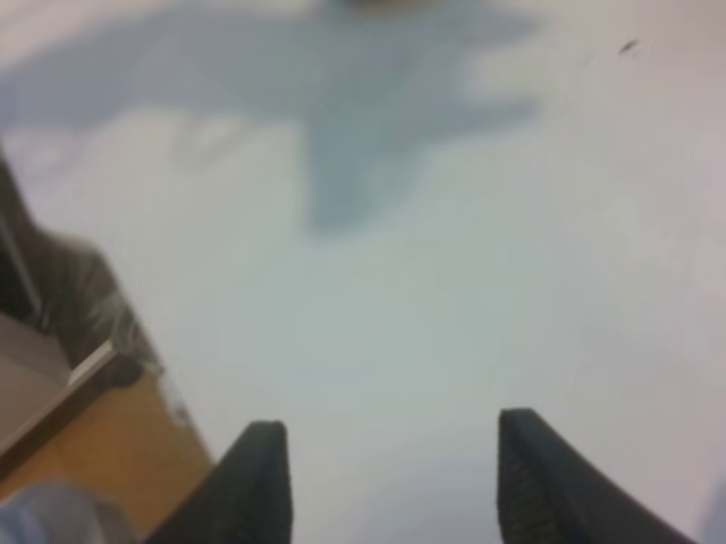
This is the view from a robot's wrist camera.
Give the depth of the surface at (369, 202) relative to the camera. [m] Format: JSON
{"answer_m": 0.312}
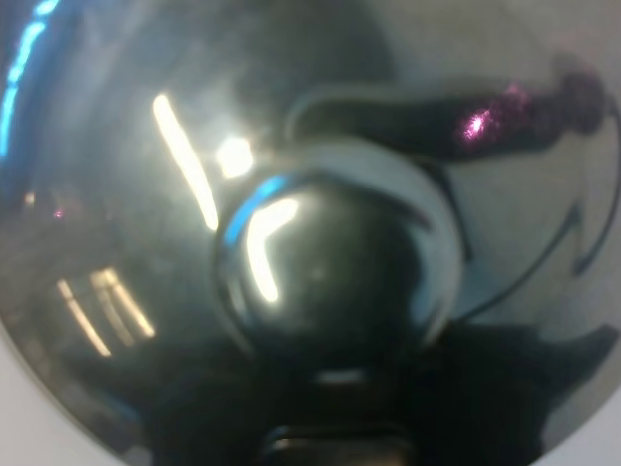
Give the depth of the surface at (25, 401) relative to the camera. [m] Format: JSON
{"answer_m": 0.248}
